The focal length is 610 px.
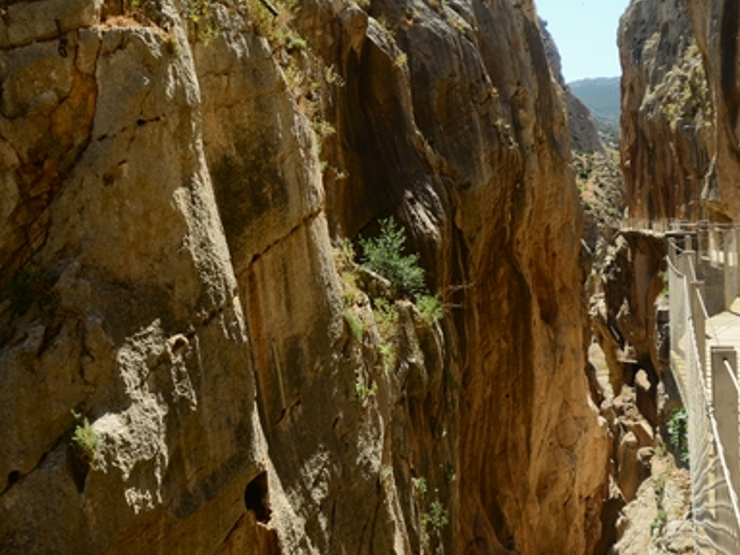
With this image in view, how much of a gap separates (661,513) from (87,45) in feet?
48.0

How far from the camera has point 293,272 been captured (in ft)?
21.4

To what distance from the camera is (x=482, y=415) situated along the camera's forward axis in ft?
47.5

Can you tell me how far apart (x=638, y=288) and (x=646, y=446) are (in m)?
7.13

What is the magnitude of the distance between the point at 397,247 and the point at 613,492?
20.0 metres

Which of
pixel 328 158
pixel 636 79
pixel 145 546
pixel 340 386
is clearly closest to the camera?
pixel 145 546

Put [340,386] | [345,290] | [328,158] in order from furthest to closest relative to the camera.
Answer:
1. [328,158]
2. [345,290]
3. [340,386]

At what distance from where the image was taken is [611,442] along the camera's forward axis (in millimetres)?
26031

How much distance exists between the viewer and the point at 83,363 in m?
4.28

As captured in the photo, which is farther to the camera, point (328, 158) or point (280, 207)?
point (328, 158)

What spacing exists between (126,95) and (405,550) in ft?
20.8

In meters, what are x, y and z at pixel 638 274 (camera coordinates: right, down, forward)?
(12.64, -0.13, 26.64)

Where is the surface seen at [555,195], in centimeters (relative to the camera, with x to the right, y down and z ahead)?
(649, -284, 2004)

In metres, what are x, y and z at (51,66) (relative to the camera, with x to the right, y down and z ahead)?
(-2.14, -1.47, 4.58)

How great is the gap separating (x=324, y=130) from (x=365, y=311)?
283 centimetres

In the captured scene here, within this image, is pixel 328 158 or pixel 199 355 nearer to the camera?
pixel 199 355

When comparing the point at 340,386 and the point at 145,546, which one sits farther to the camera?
the point at 340,386

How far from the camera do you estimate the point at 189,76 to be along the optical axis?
16.8ft

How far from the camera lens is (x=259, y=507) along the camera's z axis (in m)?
5.50

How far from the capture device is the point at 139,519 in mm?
4347

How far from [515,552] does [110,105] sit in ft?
47.6

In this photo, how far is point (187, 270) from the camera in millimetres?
4823

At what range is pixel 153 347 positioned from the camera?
4.58 m
